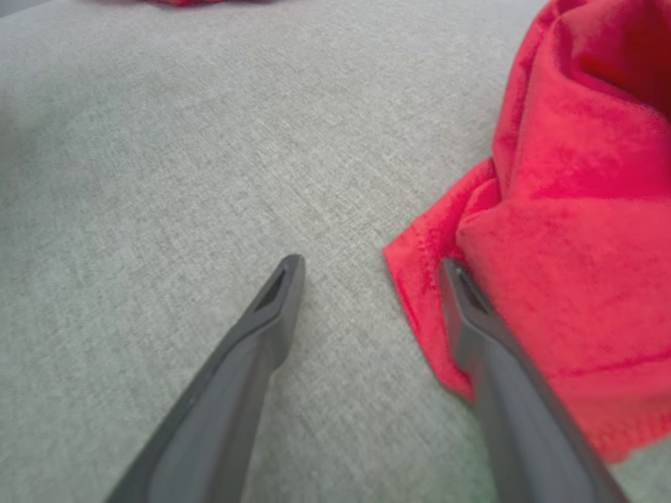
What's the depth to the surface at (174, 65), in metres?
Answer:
0.192 m.
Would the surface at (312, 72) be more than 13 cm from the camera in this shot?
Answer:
Yes.
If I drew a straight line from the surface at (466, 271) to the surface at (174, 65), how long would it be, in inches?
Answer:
Approximately 7.5 in.
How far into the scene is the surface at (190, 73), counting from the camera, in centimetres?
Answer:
I'd say 18.7 cm.
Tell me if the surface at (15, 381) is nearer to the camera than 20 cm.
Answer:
Yes.
